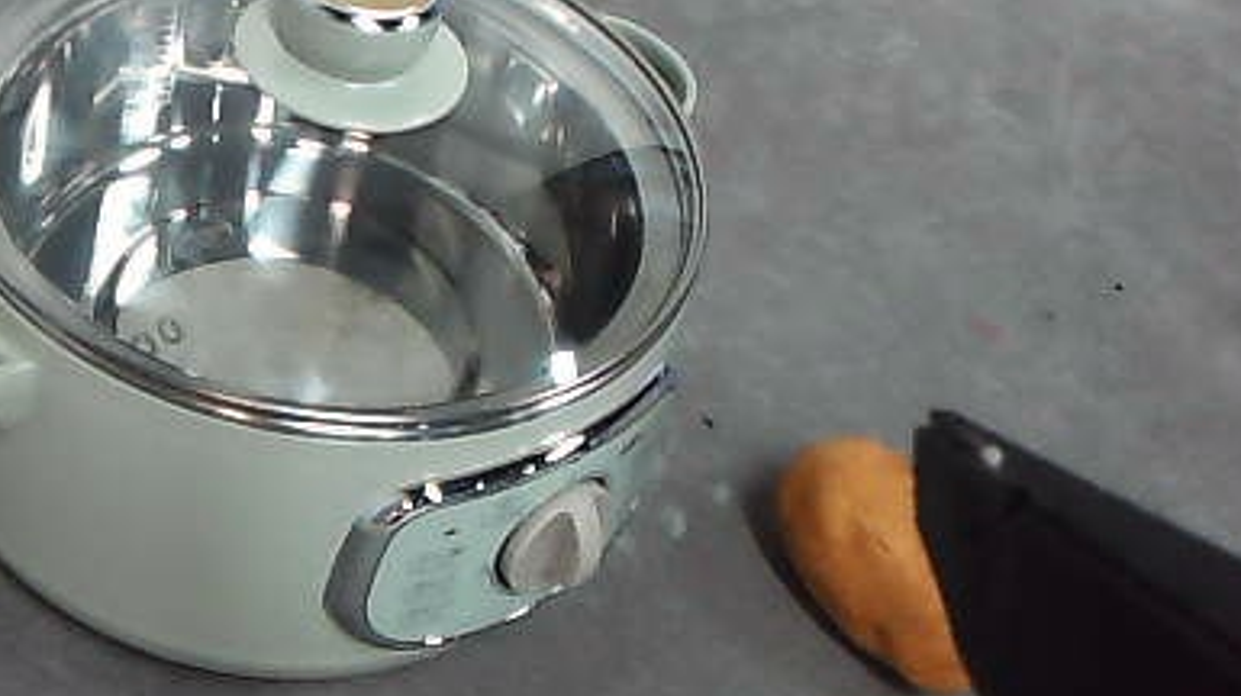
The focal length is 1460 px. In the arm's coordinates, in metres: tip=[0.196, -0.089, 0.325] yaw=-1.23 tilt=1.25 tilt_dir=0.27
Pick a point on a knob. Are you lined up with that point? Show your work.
Knob: pixel (549, 555)
Where the gripper would land if it went straight down: below the image
Gap right in the image: about 0.078 m
Gap up in the image: about 0.163 m
Image right, in the arm's axes = (cos(yaw), sin(yaw)) = (cos(-1.23), sin(-1.23)) = (0.334, -0.942)
Image up, in the arm's axes = (-sin(yaw), cos(yaw)) = (0.942, 0.334)
Move = gap right * image right + gap up * image up = 0.078 * (0.334, -0.942) + 0.163 * (0.942, 0.334) = (0.180, -0.019) m
New position = tip + move = (0.196, -0.089) + (0.180, -0.019) = (0.376, -0.108) m
Length of the move = sqrt(0.180^2 + (-0.019)^2) = 0.181 m
Lined up (within 0.02 m)? 0.181 >= 0.02, so no
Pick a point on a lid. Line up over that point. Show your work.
Lid: pixel (320, 236)
Where the gripper would land if it went straight down: below the image
Gap right in the image: about 0.011 m
Gap up in the image: about 0.339 m
Image right, in the arm's axes = (cos(yaw), sin(yaw)) = (cos(-1.23), sin(-1.23)) = (0.334, -0.942)
Image up, in the arm's axes = (-sin(yaw), cos(yaw)) = (0.942, 0.334)
Move = gap right * image right + gap up * image up = 0.011 * (0.334, -0.942) + 0.339 * (0.942, 0.334) = (0.323, 0.103) m
New position = tip + move = (0.196, -0.089) + (0.323, 0.103) = (0.519, 0.014) m
Length of the move = sqrt(0.323^2 + 0.103^2) = 0.339 m
Lined up before moving (within 0.02 m)? 0.339 >= 0.02, so no
